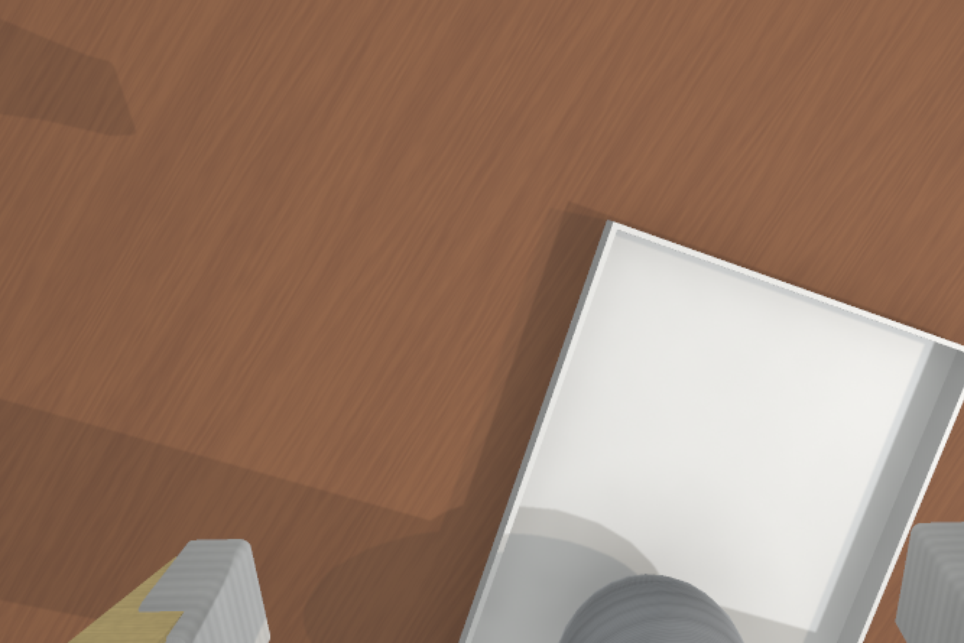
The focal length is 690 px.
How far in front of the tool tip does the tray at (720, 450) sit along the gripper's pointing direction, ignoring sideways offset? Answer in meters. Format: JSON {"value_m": 0.145}
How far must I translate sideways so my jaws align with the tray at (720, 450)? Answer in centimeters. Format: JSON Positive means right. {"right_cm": 5.3}
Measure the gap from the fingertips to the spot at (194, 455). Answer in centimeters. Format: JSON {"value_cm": 19.3}
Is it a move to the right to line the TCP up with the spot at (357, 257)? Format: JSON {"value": false}
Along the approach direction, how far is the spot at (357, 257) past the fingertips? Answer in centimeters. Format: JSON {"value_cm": 14.8}
